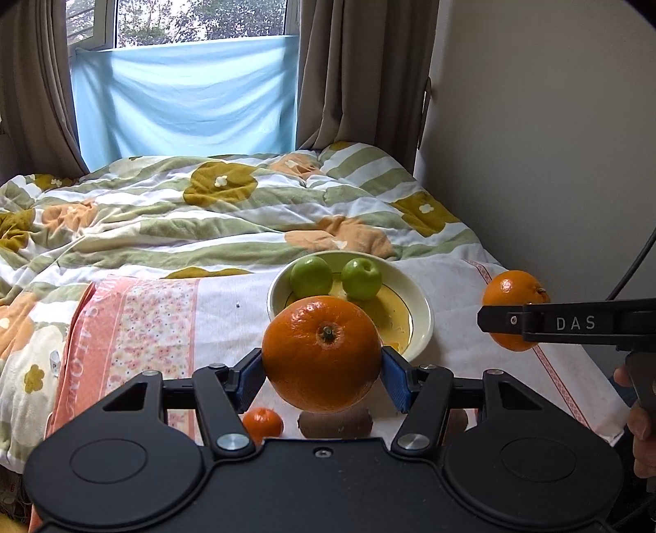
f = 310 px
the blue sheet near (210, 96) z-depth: 121 centimetres
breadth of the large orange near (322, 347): 5 centimetres
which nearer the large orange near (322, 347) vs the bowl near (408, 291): The large orange
